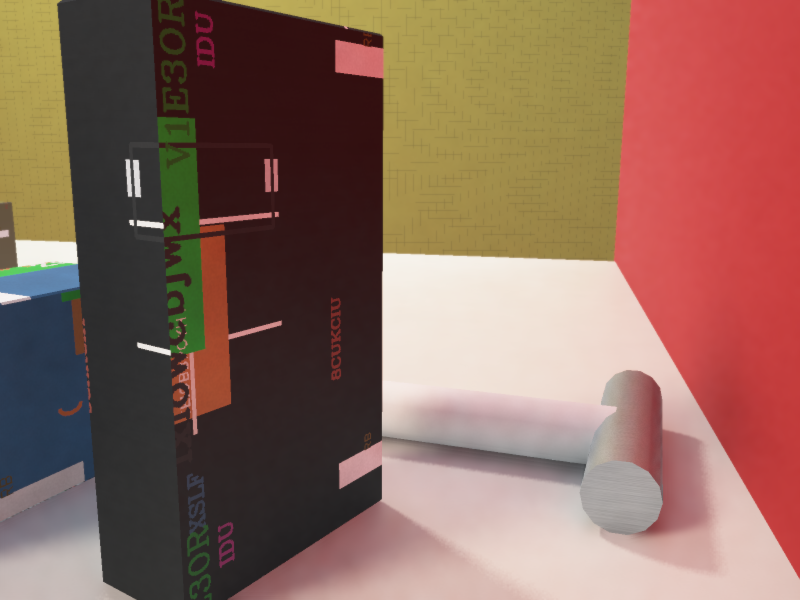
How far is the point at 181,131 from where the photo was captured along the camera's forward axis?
18.3cm

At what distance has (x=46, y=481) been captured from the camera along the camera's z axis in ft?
0.902

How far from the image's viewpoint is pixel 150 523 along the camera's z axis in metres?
0.205

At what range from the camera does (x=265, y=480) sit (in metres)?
0.224

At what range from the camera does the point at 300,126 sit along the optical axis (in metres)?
0.218

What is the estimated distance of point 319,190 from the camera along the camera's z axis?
8.97 inches

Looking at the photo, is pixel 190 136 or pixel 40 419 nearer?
pixel 190 136

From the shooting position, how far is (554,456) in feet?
1.004

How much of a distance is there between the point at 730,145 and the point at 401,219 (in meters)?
2.734

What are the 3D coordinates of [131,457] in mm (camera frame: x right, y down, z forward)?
(-73, 43, 205)

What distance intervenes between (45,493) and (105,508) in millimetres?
74

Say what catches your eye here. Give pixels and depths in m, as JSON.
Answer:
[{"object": "box", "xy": [225, 283], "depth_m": 0.201}]

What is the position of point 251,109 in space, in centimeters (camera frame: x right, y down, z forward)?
(-4.0, -5.1, 20.1)

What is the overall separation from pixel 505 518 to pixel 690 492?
77mm

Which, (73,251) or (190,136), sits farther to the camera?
(73,251)

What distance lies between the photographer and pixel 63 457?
0.281 meters

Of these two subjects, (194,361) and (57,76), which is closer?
(194,361)
